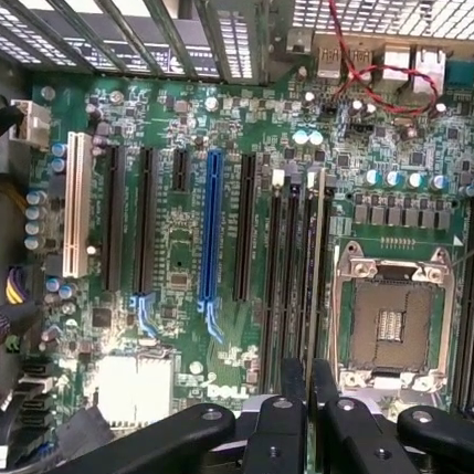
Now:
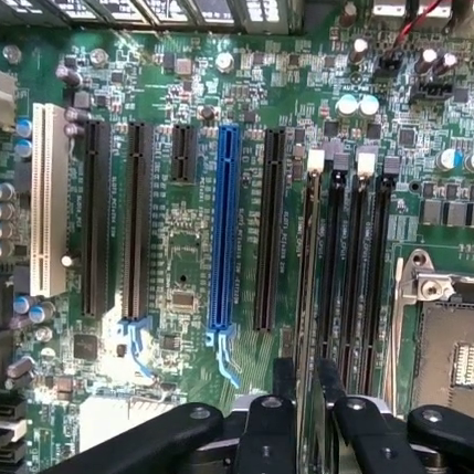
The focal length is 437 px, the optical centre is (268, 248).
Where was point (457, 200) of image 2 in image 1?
[379, 206]
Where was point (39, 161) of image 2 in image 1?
[72, 175]
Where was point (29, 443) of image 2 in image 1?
[54, 396]
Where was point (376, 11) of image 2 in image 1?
[320, 74]
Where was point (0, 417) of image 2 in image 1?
[33, 374]
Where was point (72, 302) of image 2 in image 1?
[91, 283]
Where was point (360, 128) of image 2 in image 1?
[310, 154]
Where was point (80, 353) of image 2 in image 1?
[97, 322]
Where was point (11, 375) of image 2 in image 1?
[44, 339]
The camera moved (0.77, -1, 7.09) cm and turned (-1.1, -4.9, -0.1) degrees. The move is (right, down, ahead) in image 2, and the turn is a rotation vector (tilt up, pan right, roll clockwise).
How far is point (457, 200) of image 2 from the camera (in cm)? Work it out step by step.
In image 1: (379, 206)
Lens distortion: small
Without the rotation = (379, 206) rotated by (1.1, 4.9, 0.1) degrees = (420, 197)
Shift in x = 420 - 457 = -37 px
Pixels from centre = 420 - 268 = 152 px
Depth = (focal length * move right - pixels from centre * move ahead) / shift = (437 * 0.77 - 152 * 7.09) / (-37) = (336.49 - 1077.68) / (-37) = -741.19 / (-37) = 20.0 cm
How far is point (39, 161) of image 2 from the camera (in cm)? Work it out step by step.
In image 1: (72, 175)
Lens distortion: small
Without the rotation = (72, 175) rotated by (1.1, 4.9, 0.1) degrees = (115, 169)
Shift in x = 115 - 39 = 76 px
Pixels from centre = 115 - 268 = -153 px
Depth = (focal length * move right - pixels from centre * move ahead) / shift = (437 * 0.77 - (-153) * 7.09) / 76 = (336.49 - (-1084.77)) / 76 = 1421.26 / 76 = 18.7 cm
